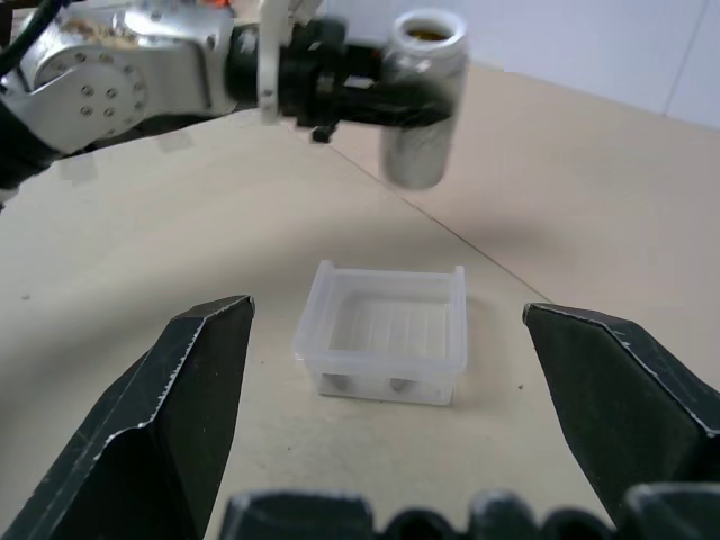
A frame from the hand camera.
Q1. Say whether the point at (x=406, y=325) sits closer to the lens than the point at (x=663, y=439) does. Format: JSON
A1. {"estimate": false}

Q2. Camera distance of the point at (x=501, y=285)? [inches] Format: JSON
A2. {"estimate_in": 13}

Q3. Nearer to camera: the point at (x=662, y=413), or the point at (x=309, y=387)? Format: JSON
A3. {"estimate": "point at (x=662, y=413)"}

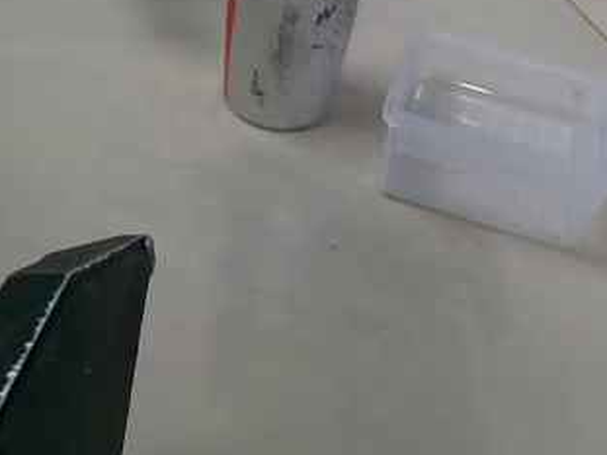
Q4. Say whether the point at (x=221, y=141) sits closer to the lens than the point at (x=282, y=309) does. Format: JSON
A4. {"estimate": false}

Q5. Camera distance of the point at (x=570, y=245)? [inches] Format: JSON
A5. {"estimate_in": 12}

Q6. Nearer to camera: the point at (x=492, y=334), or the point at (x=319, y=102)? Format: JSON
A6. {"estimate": "point at (x=492, y=334)"}

